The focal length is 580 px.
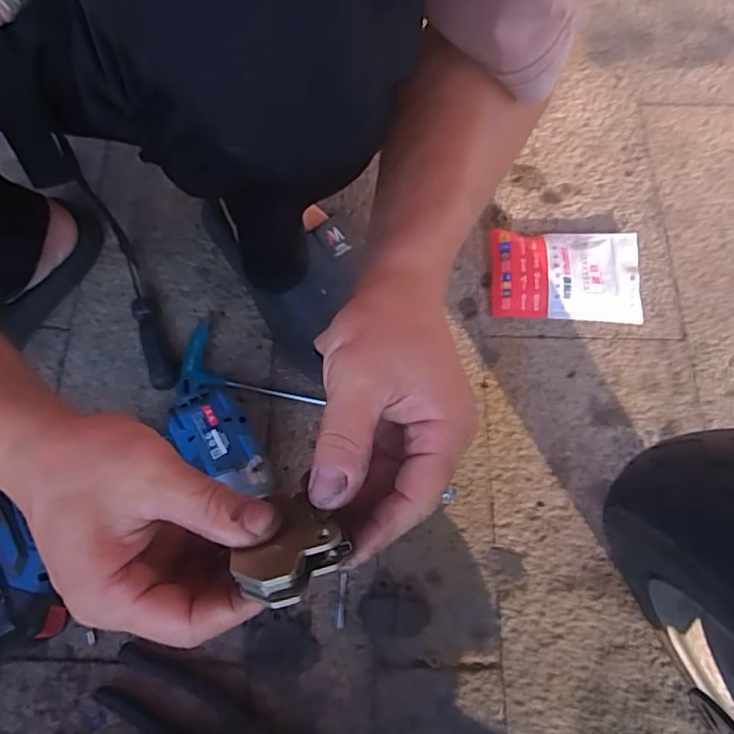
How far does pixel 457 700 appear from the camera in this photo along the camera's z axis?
1.456 feet

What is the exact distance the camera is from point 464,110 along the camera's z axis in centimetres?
31.0

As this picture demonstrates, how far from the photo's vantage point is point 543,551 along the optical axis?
1.618ft

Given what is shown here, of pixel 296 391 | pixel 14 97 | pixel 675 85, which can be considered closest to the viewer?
pixel 14 97

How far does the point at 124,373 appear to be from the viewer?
1.787 ft

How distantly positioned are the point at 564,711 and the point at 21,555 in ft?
1.414

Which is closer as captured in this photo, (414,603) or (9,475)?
(9,475)

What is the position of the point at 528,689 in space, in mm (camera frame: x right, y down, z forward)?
(127, 255, 447)

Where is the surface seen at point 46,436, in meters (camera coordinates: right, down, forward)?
(-0.129, 0.028, 0.228)

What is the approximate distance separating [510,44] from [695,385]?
407 millimetres

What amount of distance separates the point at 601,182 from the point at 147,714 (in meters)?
0.667

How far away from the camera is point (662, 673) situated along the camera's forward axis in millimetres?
458

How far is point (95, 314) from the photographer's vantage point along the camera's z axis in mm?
567

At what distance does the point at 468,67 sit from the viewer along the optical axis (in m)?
0.313

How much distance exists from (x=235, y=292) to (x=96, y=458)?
376 millimetres

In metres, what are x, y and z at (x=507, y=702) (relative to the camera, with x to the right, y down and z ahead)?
(0.110, 0.264, 0.443)

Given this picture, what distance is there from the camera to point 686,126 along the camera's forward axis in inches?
26.79

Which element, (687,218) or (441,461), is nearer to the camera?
(441,461)

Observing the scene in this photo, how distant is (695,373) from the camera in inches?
22.26

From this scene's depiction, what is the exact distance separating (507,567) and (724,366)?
291 millimetres

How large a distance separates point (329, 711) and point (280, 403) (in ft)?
0.859

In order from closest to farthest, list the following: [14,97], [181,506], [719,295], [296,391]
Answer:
[181,506]
[14,97]
[296,391]
[719,295]

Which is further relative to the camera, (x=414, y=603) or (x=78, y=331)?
(x=78, y=331)
